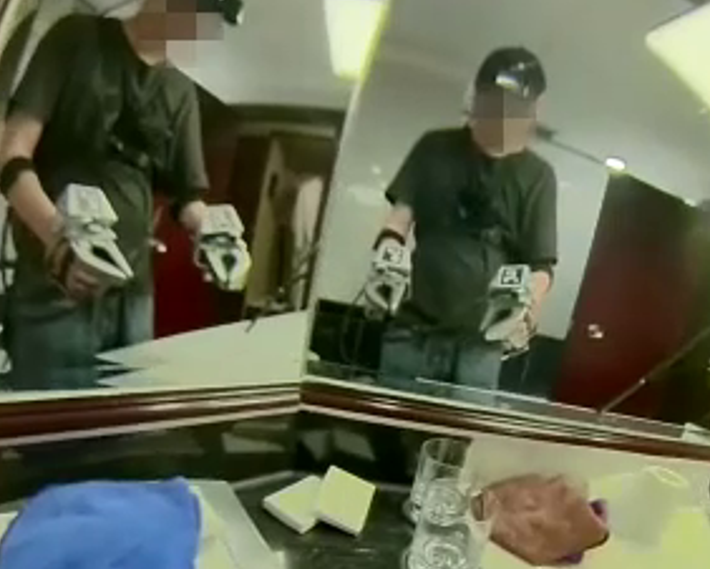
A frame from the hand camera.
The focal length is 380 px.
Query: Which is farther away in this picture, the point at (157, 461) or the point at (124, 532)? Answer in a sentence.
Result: The point at (157, 461) sits farther back.
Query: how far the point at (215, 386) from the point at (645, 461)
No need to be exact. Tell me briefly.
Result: 25 inches
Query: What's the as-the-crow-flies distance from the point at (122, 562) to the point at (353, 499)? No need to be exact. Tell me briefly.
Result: Straight line: 11 inches.
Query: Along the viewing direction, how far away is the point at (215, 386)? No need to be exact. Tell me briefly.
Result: Approximately 16 inches.
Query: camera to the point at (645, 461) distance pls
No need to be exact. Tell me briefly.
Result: 17 inches, roughly.
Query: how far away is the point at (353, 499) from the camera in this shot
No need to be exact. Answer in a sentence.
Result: The depth is 16 inches.
